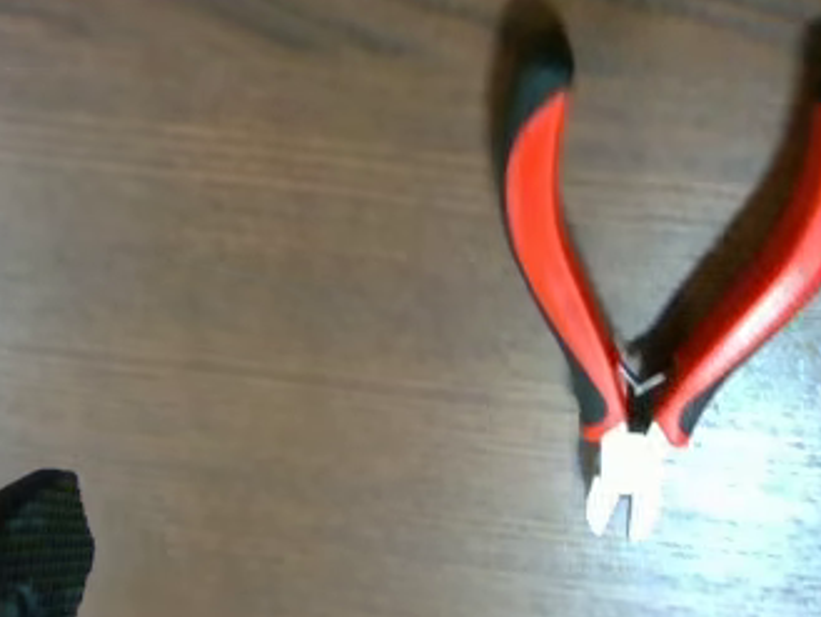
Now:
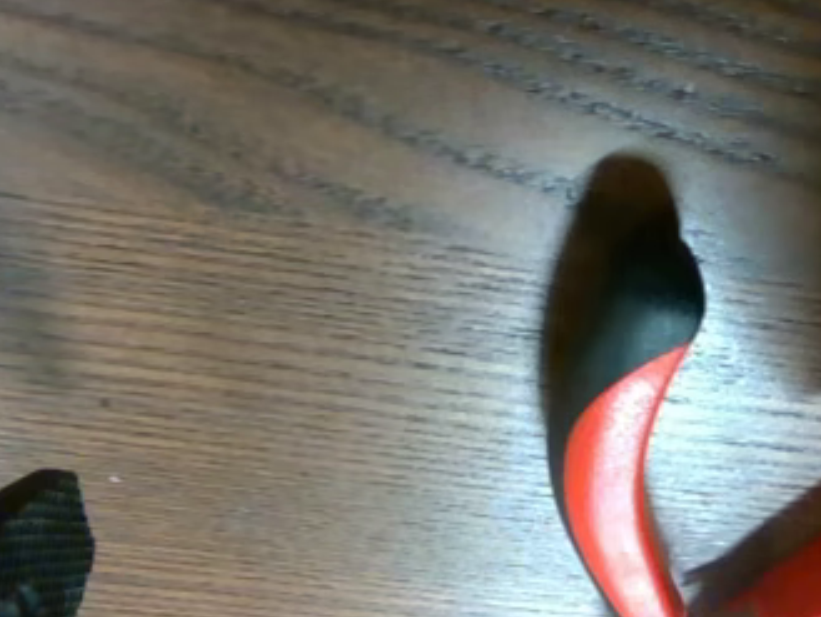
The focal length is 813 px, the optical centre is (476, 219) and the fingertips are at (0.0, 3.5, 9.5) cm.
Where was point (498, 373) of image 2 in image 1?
[462, 165]
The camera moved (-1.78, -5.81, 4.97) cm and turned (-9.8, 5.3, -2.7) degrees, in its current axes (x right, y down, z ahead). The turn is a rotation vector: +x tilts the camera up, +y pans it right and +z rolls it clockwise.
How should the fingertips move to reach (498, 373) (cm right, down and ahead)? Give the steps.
In image 1: (462, 165)
Lens distortion: small
Without the rotation = (462, 165) rotated by (9.8, -5.3, 2.7) degrees = (391, 19)
Shift in y = 19 − 373 = -354 px
Pixels from centre = 19 − 219 = -200 px
Depth = (focal length × move down − pixels from centre × move ahead) ÷ shift = (813 × (-5.81) − (-200) × 4.97) ÷ (-354) = (-4723.53 − (-994)) ÷ (-354) = -3729.53 ÷ (-354) = 10.5 cm
Right of the camera = (x − centre x) × depth ÷ focal length = (498 − 476) × 10.5 ÷ 813 = 0.3 cm
Down from the camera = (y − centre y) × depth ÷ focal length = (373 − 219) × 10.5 ÷ 813 = 2.0 cm
Offset = (right, down, depth) − fingertips = (0.3, 2.0, 10.5) − (0.0, 3.5, 9.5) = (0.3, -1.5, 1.0) cm
Would the fingertips close on that exact spot? no
